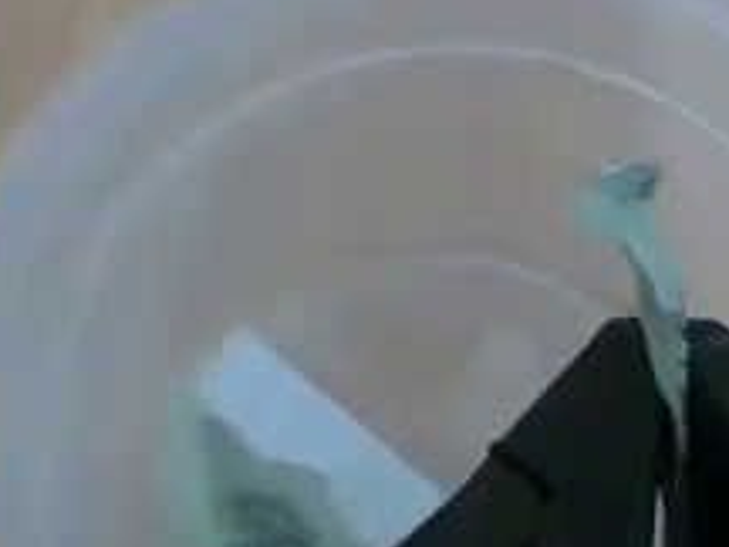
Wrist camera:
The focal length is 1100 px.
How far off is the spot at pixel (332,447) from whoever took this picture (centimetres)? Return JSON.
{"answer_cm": 15.3}
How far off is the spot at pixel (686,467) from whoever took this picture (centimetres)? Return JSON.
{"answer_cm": 9.4}
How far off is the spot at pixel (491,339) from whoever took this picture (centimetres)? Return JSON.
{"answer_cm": 15.9}
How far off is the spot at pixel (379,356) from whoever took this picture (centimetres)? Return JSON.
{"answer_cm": 15.8}
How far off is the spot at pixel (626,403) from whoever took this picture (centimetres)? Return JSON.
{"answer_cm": 8.3}
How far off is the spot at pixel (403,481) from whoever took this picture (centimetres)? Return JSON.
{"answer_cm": 15.1}
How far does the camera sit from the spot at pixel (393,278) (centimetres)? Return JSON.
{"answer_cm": 16.0}
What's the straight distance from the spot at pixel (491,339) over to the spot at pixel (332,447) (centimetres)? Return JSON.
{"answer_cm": 2.7}
